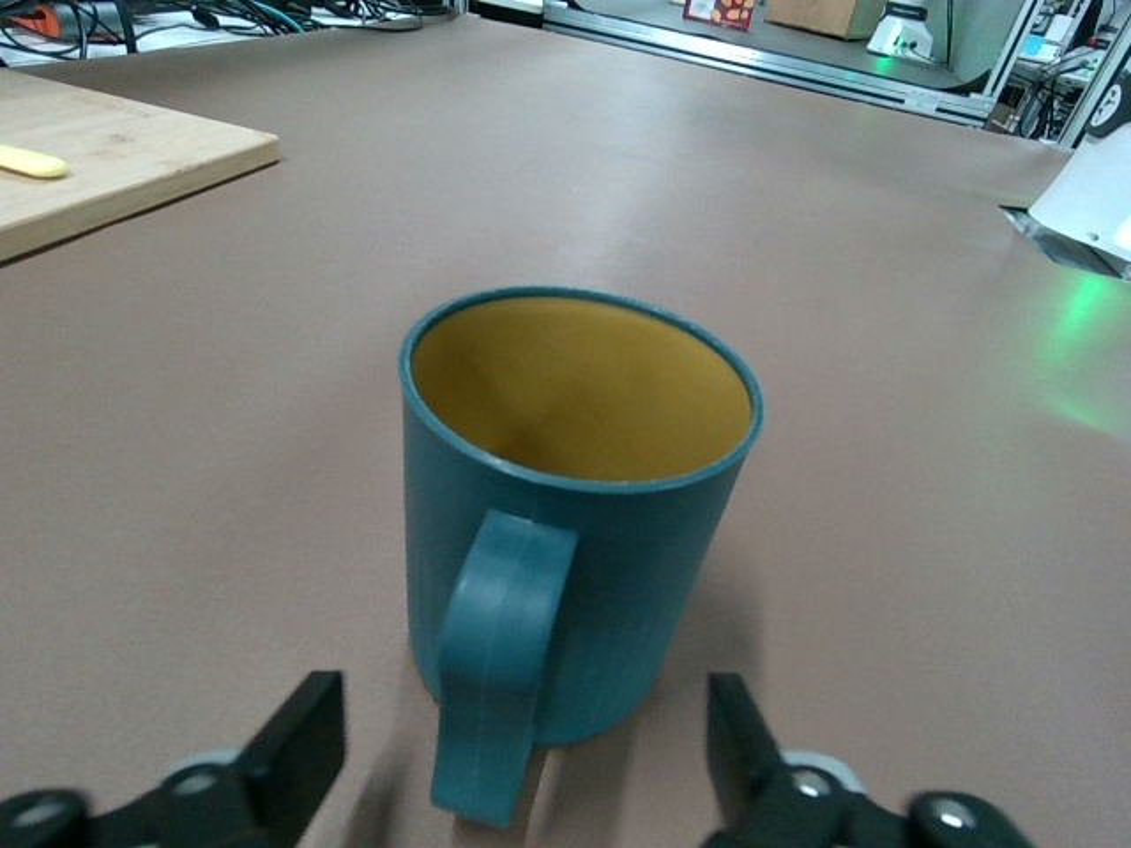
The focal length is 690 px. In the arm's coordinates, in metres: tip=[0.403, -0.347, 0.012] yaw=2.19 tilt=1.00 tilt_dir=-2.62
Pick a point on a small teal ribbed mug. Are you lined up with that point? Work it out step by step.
Small teal ribbed mug: at (584, 424)
Spot straight below the gripper: (528, 690)
Gap right in the image ≈ 0.011 m
Gap up in the image ≈ 0.063 m
Image right, in the arm's axes = (cos(yaw), sin(yaw)) = (cos(2.19), sin(2.19)) = (-0.580, 0.814)
Image up, in the arm's axes = (-sin(yaw), cos(yaw)) = (-0.814, -0.580)
Move = gap right × image right + gap up × image up = 0.011 × (-0.580, 0.814) + 0.063 × (-0.814, -0.580) = (-0.058, -0.028) m
New position = tip + move = (0.403, -0.347) + (-0.058, -0.028) = (0.345, -0.375) m
Length of the move = √((-0.058)² + (-0.028)²) = 0.064 m
Lined up (within 0.02 m)? 0.064 ≥ 0.02, so no
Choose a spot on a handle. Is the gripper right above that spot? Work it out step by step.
Handle: at (504, 601)
Spot straight below the gripper: (528, 690)
Gap right in the image ≈ -0.008 m
Gap up in the image ≈ -0.019 m, after correcting for the viewing angle (in raw pixels, the point is above the landing spot)
Image right, in the arm's axes = (cos(yaw), sin(yaw)) = (cos(2.19), sin(2.19)) = (-0.580, 0.814)
Image up, in the arm's axes = (-sin(yaw), cos(yaw)) = (-0.814, -0.580)
Move = gap right × image right + gap up × image up = -0.008 × (-0.580, 0.814) + (-0.019) × (-0.814, -0.580) = (0.020, 0.005) m
New position = tip + move = (0.403, -0.347) + (0.020, 0.005) = (0.423, -0.342) m
Length of the move = √(0.020² + 0.005²) = 0.021 m
Lined up (within 0.02 m)? 0.021 ≥ 0.02, so no
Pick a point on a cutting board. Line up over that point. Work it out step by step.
Cutting board: at (135, 158)
Spot straight below the gripper: (528, 690)
Gap right in the image ≈ -0.261 m
Gap up in the image ≈ 0.352 m
Image right, in the arm's axes = (cos(yaw), sin(yaw)) = (cos(2.19), sin(2.19)) = (-0.580, 0.814)
Image up, in the arm's axes = (-sin(yaw), cos(yaw)) = (-0.814, -0.580)
Move = gap right × image right + gap up × image up = -0.261 × (-0.580, 0.814) + 0.352 × (-0.814, -0.580) = (-0.135, -0.417) m
New position = tip + move = (0.403, -0.347) + (-0.135, -0.417) = (0.268, -0.764) m
Length of the move = √((-0.135)² + (-0.417)²) = 0.438 m
Lined up already (within 0.02 m)? 0.438 ≥ 0.02, so no
